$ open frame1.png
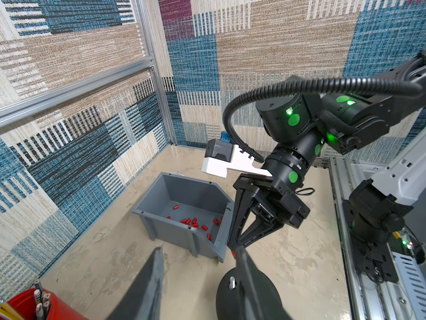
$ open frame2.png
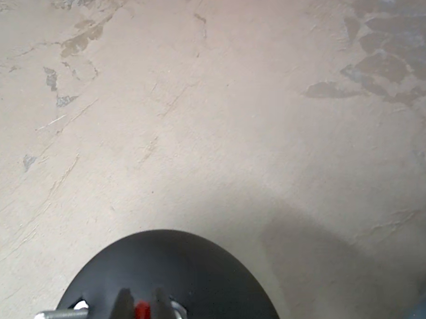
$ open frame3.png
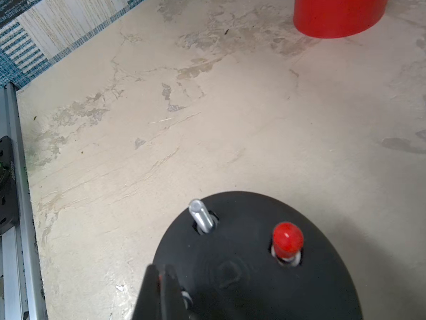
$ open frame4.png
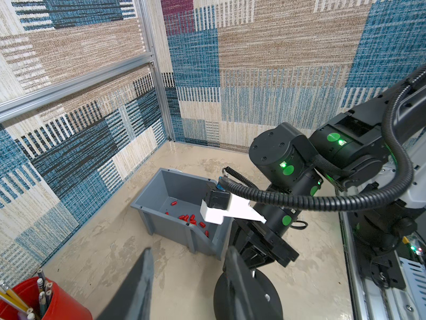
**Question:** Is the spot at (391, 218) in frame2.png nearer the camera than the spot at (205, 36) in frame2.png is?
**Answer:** yes

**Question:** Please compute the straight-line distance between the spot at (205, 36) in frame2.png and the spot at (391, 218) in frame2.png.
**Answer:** ~19.6 cm

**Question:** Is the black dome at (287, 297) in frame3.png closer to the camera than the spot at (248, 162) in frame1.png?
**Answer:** yes

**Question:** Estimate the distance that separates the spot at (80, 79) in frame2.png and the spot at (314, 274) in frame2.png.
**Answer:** ~26.9 cm

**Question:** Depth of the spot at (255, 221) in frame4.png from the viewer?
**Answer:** ~28.0 cm

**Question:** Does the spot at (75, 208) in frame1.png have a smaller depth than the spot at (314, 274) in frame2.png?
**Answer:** no

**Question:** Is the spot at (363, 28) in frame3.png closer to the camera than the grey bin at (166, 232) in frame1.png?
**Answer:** yes

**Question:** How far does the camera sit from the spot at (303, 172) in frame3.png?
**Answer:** ~26.7 cm

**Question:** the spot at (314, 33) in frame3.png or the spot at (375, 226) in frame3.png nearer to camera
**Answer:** the spot at (375, 226) in frame3.png

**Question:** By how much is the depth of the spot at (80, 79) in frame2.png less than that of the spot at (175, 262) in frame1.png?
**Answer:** 14.6 cm

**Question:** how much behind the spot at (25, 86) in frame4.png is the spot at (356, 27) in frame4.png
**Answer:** ~12.9 cm

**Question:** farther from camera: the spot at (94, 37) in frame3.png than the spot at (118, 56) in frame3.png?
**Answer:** yes

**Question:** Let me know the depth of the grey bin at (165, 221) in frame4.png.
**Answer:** ~43.9 cm

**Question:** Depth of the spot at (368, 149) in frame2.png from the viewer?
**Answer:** ~24.3 cm

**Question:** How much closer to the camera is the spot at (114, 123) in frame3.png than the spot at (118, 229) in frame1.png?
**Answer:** 20.0 cm

